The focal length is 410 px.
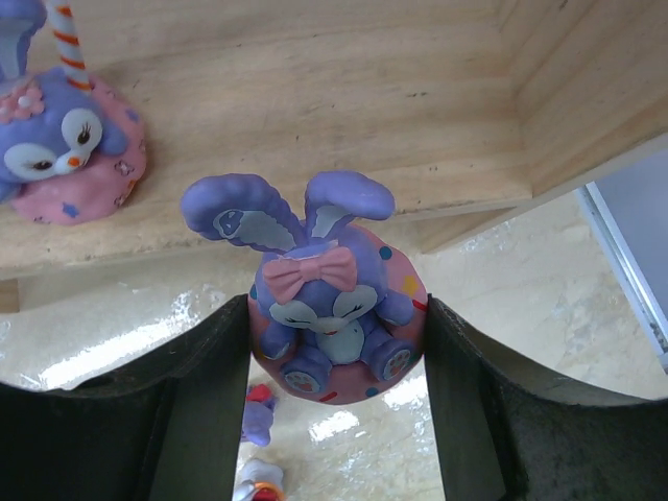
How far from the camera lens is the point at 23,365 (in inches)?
14.27

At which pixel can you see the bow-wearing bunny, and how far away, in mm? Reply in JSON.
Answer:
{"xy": [318, 287], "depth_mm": 109}

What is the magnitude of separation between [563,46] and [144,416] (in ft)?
0.527

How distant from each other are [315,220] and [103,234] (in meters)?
0.107

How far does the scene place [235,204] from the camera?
0.279 feet

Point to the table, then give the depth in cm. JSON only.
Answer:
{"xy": [522, 282], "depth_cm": 38.3}

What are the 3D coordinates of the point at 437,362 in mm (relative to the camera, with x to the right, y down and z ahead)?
(28, 31, 122)

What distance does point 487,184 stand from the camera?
170 millimetres

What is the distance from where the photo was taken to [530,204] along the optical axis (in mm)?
184

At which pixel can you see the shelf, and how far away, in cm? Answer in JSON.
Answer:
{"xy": [313, 104], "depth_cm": 17.2}

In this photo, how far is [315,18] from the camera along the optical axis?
0.576 feet

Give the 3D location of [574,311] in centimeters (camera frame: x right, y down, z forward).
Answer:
(21.7, 5.1, 38.1)

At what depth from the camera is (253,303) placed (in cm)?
12.9

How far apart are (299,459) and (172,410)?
1.064 feet

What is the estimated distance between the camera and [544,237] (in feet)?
1.274

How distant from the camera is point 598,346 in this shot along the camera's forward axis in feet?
1.240

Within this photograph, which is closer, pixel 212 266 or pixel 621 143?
pixel 621 143

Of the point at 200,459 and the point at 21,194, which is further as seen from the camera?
the point at 21,194

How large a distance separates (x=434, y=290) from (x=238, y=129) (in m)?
0.260
